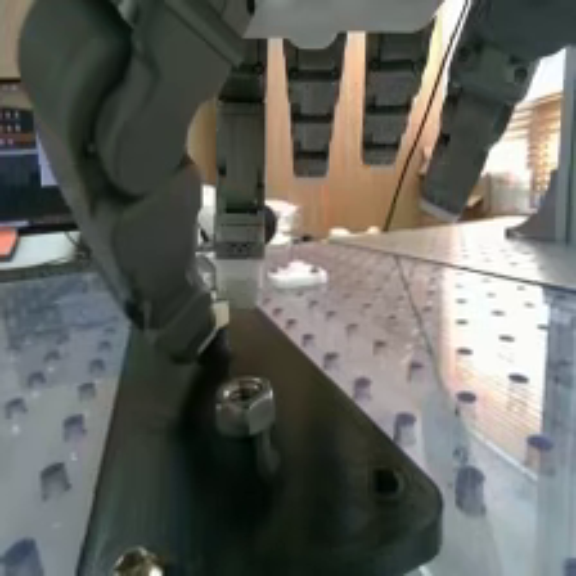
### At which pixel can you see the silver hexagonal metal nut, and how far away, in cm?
<245, 407>, 7 cm

